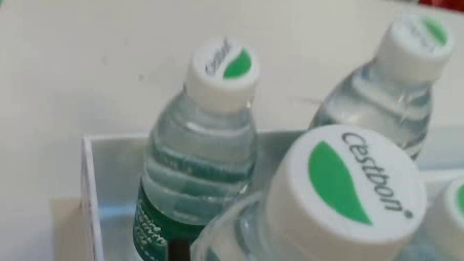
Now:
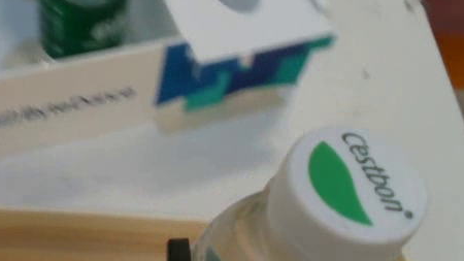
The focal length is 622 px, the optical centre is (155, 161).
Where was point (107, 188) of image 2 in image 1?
out of view
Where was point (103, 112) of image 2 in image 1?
out of view
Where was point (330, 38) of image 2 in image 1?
out of view
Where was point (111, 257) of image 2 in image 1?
out of view
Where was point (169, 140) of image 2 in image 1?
out of view
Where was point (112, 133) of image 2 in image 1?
out of view
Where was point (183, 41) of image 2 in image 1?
out of view
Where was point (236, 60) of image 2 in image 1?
out of view
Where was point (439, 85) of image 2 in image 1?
out of view
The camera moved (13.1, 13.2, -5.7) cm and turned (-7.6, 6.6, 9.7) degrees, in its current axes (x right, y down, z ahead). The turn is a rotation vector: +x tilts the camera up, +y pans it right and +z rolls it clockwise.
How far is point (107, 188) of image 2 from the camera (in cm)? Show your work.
In image 1: out of view, so can't triangulate
Estimated depth ≈ 41.9 cm
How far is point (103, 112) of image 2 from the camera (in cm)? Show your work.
In image 1: out of view, so can't triangulate
Estimated depth ≈ 42.0 cm
